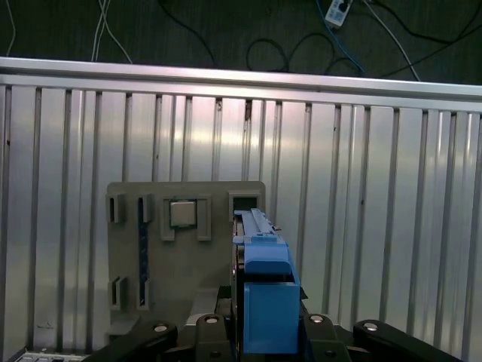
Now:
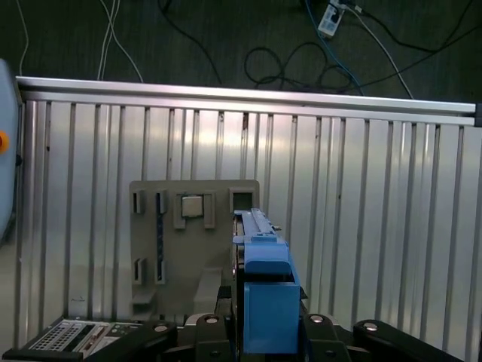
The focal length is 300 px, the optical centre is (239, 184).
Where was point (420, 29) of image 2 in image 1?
[435, 19]
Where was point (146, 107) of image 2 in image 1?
[127, 93]
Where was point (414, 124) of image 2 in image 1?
[454, 113]
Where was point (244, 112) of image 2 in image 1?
[246, 99]
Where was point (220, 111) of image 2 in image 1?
[217, 98]
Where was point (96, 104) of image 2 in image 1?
[67, 89]
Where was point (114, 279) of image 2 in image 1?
[89, 302]
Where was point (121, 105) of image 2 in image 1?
[97, 91]
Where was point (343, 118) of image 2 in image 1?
[367, 107]
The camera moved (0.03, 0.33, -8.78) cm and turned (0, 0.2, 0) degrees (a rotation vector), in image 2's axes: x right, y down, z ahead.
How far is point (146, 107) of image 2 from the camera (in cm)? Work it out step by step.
Match in image 1: (127, 93)
Lens distortion: small
Without the rotation = (127, 93) rotated by (0, -0.2, 0) degrees = (126, 93)
Shift in x = 126 - 146 = -20 px
Pixels from centre = 126 - 239 = -113 px
Depth = (focal length * move right - pixels from centre * move ahead) / shift = (300 * 0.03 - (-113) * (-8.78)) / (-20) = (9 - 992.14) / (-20) = -983.14 / (-20) = 49.2 cm
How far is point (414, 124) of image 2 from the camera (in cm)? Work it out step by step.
Match in image 1: (454, 113)
Lens distortion: small
Without the rotation = (454, 113) rotated by (0, -0.2, 0) degrees = (452, 113)
Shift in x = 452 - 414 = 38 px
Pixels from centre = 452 - 239 = 213 px
Depth = (focal length * move right - pixels from centre * move ahead) / shift = (300 * 0.03 - 213 * (-8.78)) / 38 = (9 - (-1870.14)) / 38 = 1879.14 / 38 = 49.5 cm
